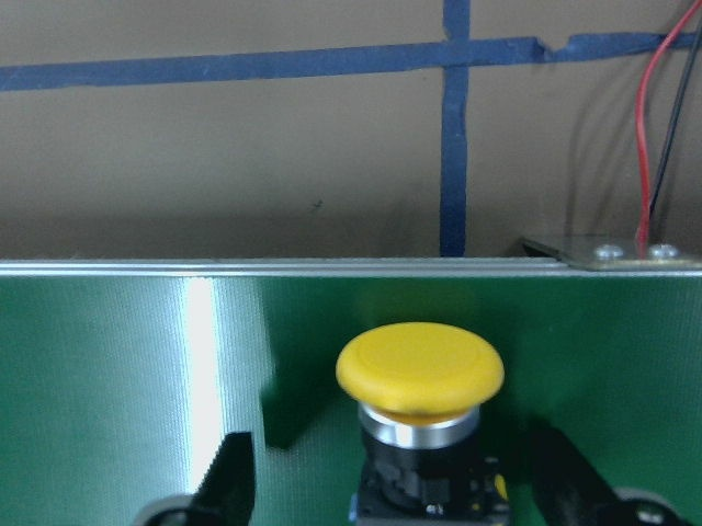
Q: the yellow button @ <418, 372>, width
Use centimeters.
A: 4.1 centimeters
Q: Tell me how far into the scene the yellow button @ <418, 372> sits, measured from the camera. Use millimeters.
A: 120 millimeters
